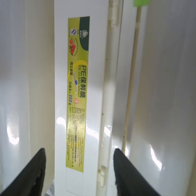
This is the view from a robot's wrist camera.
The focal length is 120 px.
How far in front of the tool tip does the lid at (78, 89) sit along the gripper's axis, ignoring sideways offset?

0.052 metres

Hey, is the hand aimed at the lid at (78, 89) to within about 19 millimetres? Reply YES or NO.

NO

